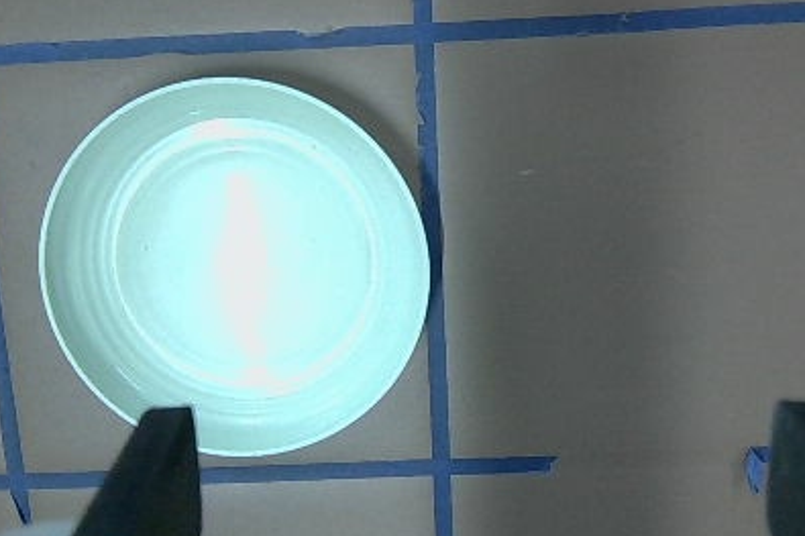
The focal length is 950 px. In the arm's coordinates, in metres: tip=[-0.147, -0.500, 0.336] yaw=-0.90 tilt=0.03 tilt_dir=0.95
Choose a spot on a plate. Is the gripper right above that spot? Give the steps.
Plate: pixel (237, 251)
Going straight down, the gripper lands at: (457, 158)
Offset right in the picture ~ -0.116 m
Offset up in the picture ~ -0.047 m
Picture right, in the arm's axes = (cos(yaw), sin(yaw)) = (cos(-0.90), sin(-0.90)) = (0.622, -0.783)
Picture up, in the arm's axes = (-sin(yaw), cos(yaw)) = (0.783, 0.622)
Move = offset right * picture right + offset up * picture up = -0.116 * (0.622, -0.783) + (-0.047) * (0.783, 0.622) = (-0.109, 0.062) m
Target = tip + move = (-0.147, -0.500) + (-0.109, 0.062) = (-0.256, -0.438) m
Distance to move = sqrt((-0.109)**2 + 0.062**2) = 0.125 m
Lined up (within 0.02 m)? 0.125 >= 0.02, so no
